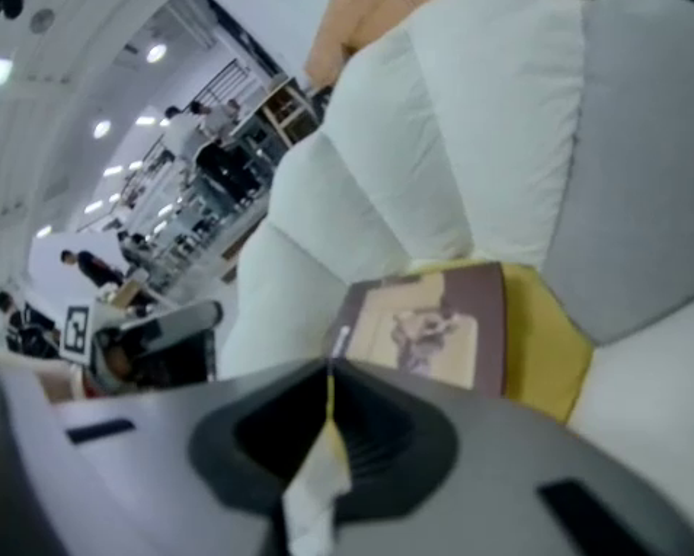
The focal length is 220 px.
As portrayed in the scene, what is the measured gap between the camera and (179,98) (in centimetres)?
374.0

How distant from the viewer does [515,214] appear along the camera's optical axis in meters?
0.23

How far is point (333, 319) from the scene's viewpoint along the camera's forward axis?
1.328 feet

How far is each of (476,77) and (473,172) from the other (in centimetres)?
11.5

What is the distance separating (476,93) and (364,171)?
8.11 inches

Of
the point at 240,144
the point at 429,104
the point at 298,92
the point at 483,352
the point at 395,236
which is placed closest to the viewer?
the point at 483,352

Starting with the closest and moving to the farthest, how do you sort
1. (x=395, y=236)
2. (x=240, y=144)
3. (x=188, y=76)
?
(x=395, y=236), (x=240, y=144), (x=188, y=76)

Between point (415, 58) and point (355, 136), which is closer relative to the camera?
point (415, 58)

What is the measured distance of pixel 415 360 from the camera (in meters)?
0.23

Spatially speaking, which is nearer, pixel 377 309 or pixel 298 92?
pixel 377 309

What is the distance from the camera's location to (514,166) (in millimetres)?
196

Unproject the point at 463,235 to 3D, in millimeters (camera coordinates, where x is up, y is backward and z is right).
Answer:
(65, -326, 186)

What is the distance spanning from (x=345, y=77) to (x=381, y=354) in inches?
17.25

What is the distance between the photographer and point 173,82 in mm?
3335

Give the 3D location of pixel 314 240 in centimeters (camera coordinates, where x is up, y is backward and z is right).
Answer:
(7.2, -41.6, -6.2)

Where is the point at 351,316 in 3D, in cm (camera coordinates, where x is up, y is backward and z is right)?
(-6.0, -33.9, 0.7)

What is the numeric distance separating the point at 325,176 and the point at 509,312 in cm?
36.4

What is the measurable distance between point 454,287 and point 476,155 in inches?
6.49

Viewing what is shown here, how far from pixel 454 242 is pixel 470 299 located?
0.14 m

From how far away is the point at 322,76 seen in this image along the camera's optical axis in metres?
1.35

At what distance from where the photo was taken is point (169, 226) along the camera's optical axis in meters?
2.68

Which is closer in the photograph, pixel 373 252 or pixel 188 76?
pixel 373 252

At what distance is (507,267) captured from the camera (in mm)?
279
